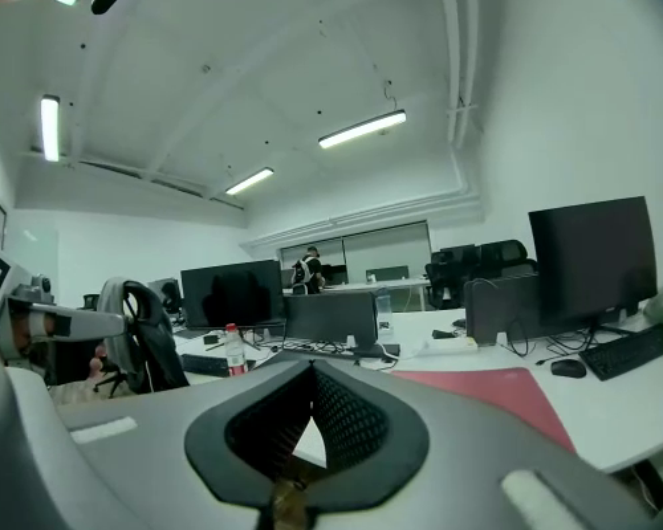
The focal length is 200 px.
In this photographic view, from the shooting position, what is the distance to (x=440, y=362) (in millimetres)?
625

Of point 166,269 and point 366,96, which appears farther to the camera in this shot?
point 166,269

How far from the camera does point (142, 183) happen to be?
2780 millimetres

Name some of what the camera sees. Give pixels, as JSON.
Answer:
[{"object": "desk mat", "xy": [489, 395]}]

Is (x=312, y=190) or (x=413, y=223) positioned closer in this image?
(x=413, y=223)

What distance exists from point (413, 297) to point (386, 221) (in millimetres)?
1534

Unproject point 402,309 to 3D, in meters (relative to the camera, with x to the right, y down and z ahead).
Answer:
(1.371, 0.852, 3.721)

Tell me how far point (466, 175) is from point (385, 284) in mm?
2372

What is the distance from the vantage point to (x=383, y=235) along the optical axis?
13.313ft

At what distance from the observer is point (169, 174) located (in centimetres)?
317.3

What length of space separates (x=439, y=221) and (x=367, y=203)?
54.43 inches

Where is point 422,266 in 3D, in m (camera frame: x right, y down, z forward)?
(1.761, 0.040, 3.726)

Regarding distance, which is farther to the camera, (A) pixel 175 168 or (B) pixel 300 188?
(B) pixel 300 188

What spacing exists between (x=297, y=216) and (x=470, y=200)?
3.506 metres

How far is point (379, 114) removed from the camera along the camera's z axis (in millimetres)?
2657

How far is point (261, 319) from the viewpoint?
3.224ft

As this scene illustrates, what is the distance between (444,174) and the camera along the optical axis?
122.96 inches

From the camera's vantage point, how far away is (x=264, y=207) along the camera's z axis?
4946 mm
